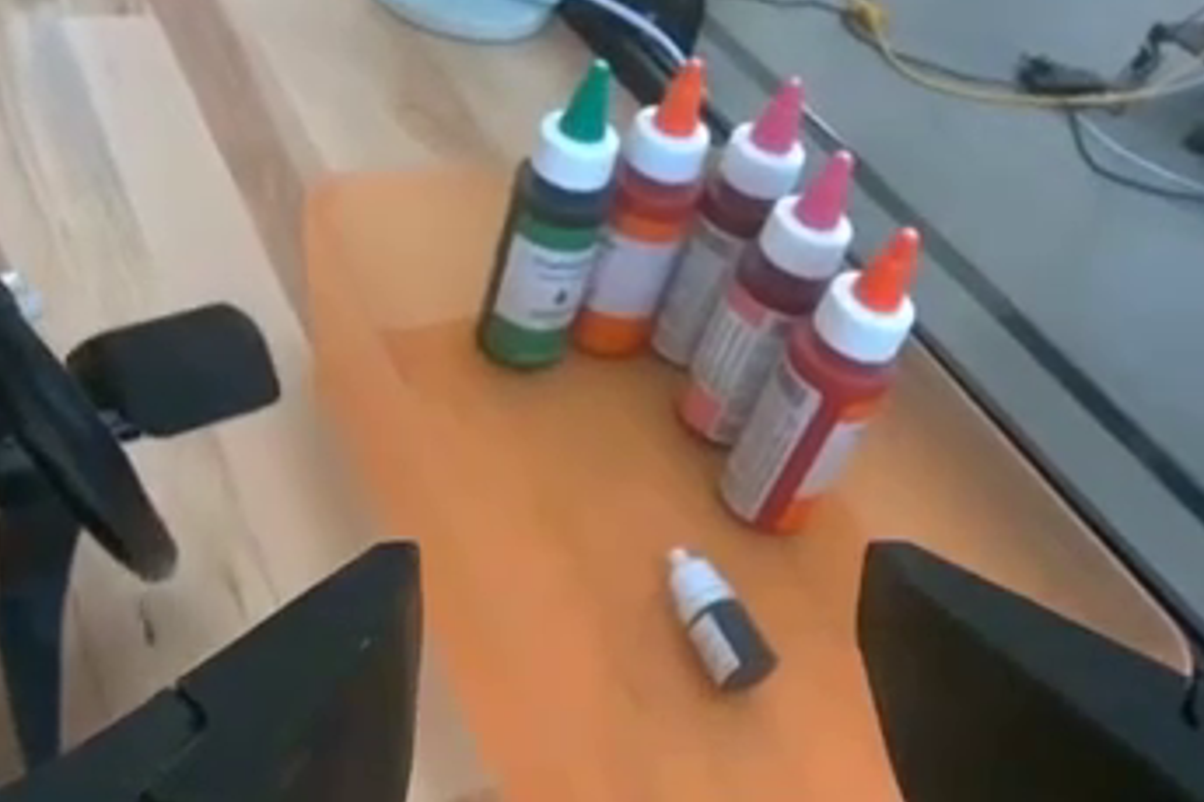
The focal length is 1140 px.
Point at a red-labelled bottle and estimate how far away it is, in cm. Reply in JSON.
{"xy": [817, 404], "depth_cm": 35.7}
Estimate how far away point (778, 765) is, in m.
0.336
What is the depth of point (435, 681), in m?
0.329
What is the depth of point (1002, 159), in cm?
250.6
